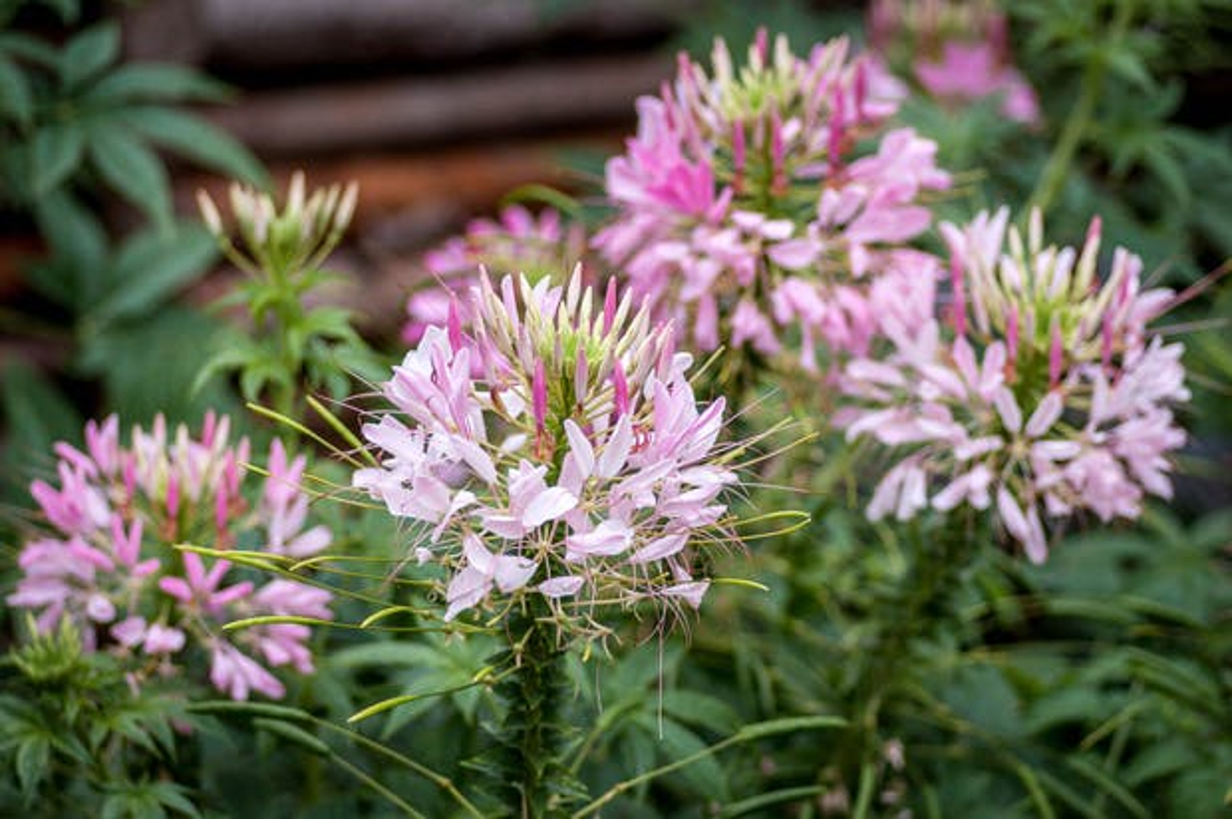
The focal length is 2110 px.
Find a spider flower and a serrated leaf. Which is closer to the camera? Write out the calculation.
Spider flower: at (553, 454), depth: about 71.3 cm
Serrated leaf: at (197, 142), depth: about 108.9 cm
Compare the depths: 71.3 < 108.9
Closer to the camera: spider flower
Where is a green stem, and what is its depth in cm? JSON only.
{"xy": [905, 633], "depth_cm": 88.0}
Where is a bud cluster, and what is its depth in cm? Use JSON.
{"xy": [152, 573], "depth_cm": 80.1}
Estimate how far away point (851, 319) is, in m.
0.843
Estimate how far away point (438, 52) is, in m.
1.618
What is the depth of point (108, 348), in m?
1.184
